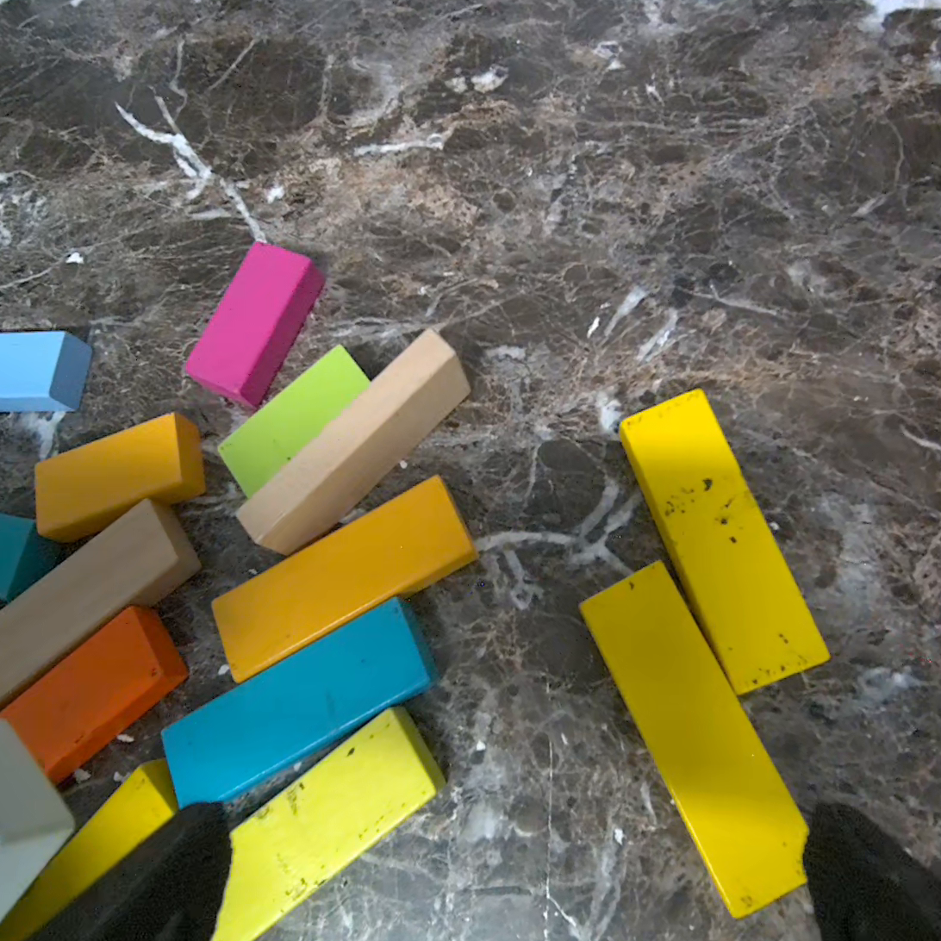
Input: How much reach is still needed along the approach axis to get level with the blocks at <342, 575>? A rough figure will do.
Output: 4in
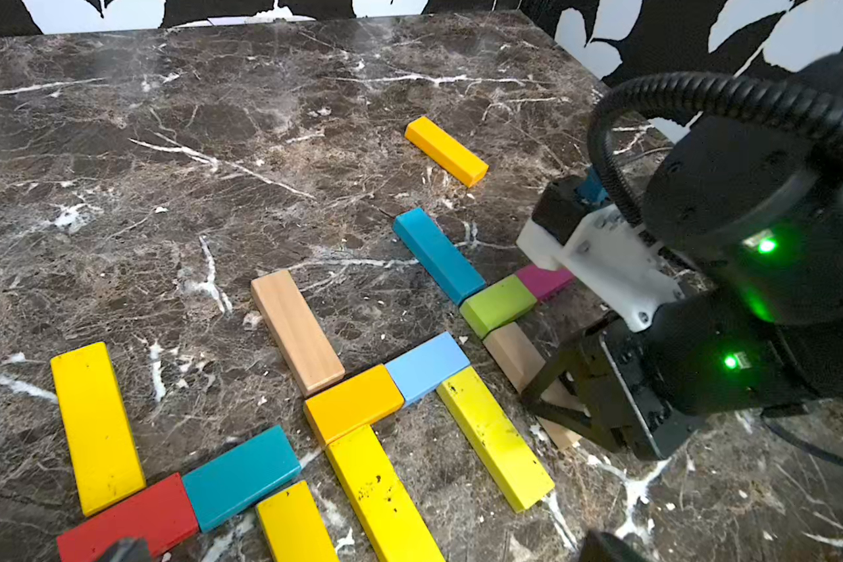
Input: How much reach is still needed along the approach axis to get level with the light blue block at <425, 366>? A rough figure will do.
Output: 8in
